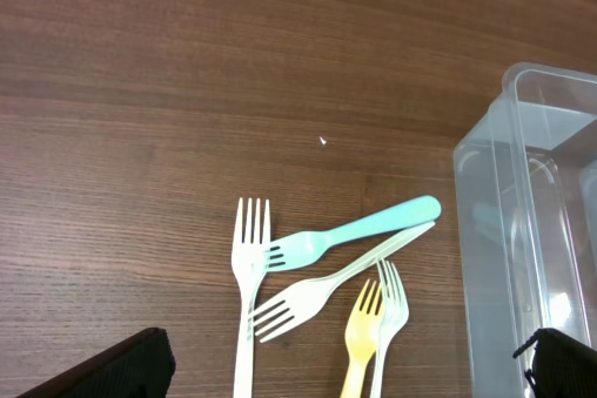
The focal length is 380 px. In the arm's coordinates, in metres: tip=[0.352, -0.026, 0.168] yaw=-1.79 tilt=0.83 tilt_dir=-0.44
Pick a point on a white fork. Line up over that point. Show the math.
White fork: at (248, 256)
Going straight down, the gripper lands at: (289, 348)
Offset right in the image ~ -0.032 m
Offset up in the image ~ 0.061 m
Image right, in the arm's axes = (cos(yaw), sin(yaw)) = (cos(-1.79), sin(-1.79)) = (-0.217, -0.976)
Image up, in the arm's axes = (-sin(yaw), cos(yaw)) = (0.976, -0.217)
Move = offset right * image right + offset up * image up = -0.032 * (-0.217, -0.976) + 0.061 * (0.976, -0.217) = (0.066, 0.018) m
Target = tip + move = (0.352, -0.026) + (0.066, 0.018) = (0.418, -0.008) m
Distance to move = sqrt(0.066**2 + 0.018**2) = 0.068 m
Lined up before the move (within 0.02 m)? 0.068 >= 0.02, so no
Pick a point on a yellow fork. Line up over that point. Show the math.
Yellow fork: at (362, 328)
Going straight down, the gripper lands at: (289, 348)
Offset right in the image ~ 0.052 m
Offset up in the image ~ 0.014 m
Image right, in the arm's axes = (cos(yaw), sin(yaw)) = (cos(-1.79), sin(-1.79)) = (-0.217, -0.976)
Image up, in the arm's axes = (-sin(yaw), cos(yaw)) = (0.976, -0.217)
Move = offset right * image right + offset up * image up = 0.052 * (-0.217, -0.976) + 0.014 * (0.976, -0.217) = (0.002, -0.054) m
Target = tip + move = (0.352, -0.026) + (0.002, -0.054) = (0.354, -0.080) m
Distance to move = sqrt(0.002**2 + (-0.054)**2) = 0.054 m
Lined up before the move (within 0.02 m)? 0.054 >= 0.02, so no
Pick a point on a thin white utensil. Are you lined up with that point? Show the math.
Thin white utensil: at (292, 307)
Going straight down, the gripper lands at: (289, 348)
Offset right in the image ~ 0.001 m
Offset up in the image ~ 0.028 m
Image right, in the arm's axes = (cos(yaw), sin(yaw)) = (cos(-1.79), sin(-1.79)) = (-0.217, -0.976)
Image up, in the arm's axes = (-sin(yaw), cos(yaw)) = (0.976, -0.217)
Move = offset right * image right + offset up * image up = 0.001 * (-0.217, -0.976) + 0.028 * (0.976, -0.217) = (0.027, -0.007) m
Target = tip + move = (0.352, -0.026) + (0.027, -0.007) = (0.379, -0.033) m
Distance to move = sqrt(0.027**2 + (-0.007)**2) = 0.028 m
Lined up (within 0.02 m)? 0.028 >= 0.02, so no
